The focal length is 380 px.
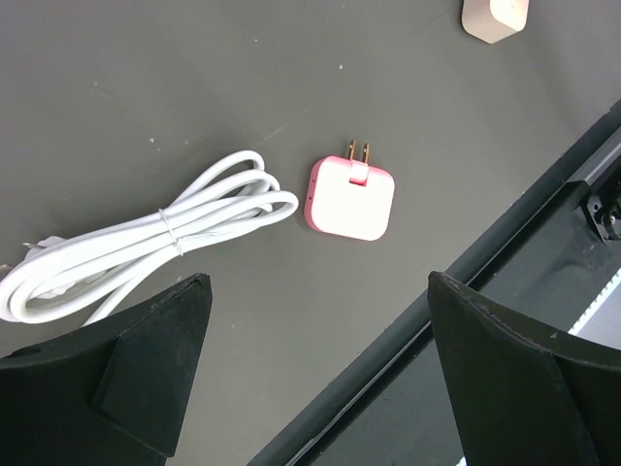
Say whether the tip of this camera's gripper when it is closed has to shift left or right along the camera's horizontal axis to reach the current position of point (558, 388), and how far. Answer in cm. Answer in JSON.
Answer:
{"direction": "right", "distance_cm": 4.3}

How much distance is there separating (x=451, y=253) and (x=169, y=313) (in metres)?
0.284

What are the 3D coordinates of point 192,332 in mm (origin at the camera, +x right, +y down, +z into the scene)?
(-42, 34, 128)

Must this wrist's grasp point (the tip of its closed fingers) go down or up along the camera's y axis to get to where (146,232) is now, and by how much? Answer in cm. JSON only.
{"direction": "up", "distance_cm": 2.0}

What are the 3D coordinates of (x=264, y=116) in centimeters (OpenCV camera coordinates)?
(-3.7, -8.4, 27.1)

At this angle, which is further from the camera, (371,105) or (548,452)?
(371,105)

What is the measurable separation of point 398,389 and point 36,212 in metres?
0.301

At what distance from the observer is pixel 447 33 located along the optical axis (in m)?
0.321

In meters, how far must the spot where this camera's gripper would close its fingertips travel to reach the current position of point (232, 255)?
0.135

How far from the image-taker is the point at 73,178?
231mm

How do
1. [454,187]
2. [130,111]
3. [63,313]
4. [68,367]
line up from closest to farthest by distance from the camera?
[68,367] < [63,313] < [130,111] < [454,187]

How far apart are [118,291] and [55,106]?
0.385 feet

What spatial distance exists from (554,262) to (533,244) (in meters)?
0.035

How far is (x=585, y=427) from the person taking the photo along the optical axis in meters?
0.061

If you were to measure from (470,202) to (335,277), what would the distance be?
5.78 inches

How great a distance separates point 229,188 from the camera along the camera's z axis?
239 millimetres

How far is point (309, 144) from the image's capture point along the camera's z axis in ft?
0.932

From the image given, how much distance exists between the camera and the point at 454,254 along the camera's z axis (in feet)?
1.124

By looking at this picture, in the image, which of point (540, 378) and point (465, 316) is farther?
point (465, 316)

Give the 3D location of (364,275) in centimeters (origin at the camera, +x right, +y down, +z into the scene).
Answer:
(4.0, 3.4, 31.0)

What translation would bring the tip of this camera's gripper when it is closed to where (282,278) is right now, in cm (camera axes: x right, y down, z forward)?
(-2.5, 1.4, 13.6)

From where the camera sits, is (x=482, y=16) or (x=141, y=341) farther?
(x=482, y=16)

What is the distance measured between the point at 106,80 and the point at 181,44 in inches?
2.09

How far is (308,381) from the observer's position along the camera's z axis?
29.9 centimetres

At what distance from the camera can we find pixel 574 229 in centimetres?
39.3

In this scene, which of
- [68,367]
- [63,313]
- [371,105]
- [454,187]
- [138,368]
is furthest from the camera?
[454,187]

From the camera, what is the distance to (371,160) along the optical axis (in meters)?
0.304
